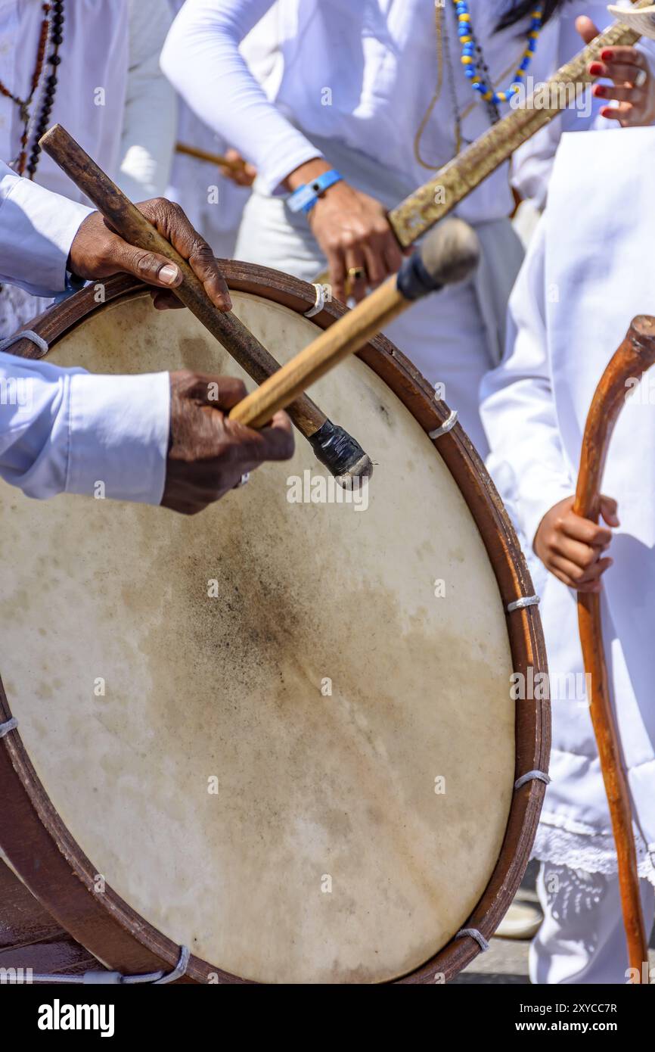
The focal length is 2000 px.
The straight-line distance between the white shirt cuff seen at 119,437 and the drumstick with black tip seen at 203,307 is 0.19 metres.
